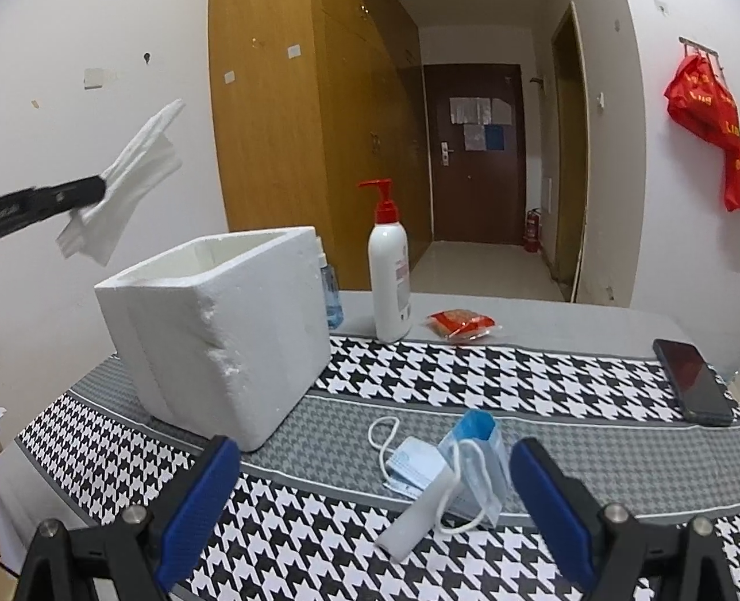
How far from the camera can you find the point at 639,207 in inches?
39.28

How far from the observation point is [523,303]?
518 mm

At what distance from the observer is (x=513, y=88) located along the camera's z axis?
2.995 meters

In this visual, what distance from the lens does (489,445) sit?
0.174 m

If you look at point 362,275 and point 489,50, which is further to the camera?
point 489,50

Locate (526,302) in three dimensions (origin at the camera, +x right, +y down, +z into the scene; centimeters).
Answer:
(24.5, -0.1, 51.6)

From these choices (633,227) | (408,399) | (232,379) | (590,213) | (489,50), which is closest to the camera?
(232,379)

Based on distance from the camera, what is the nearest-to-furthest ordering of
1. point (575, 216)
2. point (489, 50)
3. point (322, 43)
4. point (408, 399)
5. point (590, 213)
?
1. point (408, 399)
2. point (322, 43)
3. point (590, 213)
4. point (575, 216)
5. point (489, 50)

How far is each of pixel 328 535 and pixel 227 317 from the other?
17.3 centimetres

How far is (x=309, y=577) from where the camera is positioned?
0.171 meters

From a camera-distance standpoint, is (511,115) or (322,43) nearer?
(322,43)

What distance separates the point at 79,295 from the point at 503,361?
1303mm

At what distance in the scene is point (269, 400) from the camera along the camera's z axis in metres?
0.296

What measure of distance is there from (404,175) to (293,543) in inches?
108.19

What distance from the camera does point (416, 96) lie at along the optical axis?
3.008 meters

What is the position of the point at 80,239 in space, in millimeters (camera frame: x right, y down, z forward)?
(-196, -49, 177)

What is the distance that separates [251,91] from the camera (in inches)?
53.84

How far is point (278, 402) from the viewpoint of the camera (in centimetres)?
30.9

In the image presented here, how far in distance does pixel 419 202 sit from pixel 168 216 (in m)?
2.436

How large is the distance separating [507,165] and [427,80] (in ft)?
4.153

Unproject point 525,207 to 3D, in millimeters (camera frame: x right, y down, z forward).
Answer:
(1672, -1045, 3469)

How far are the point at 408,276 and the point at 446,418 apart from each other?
7.58 inches

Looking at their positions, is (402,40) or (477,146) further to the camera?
(477,146)
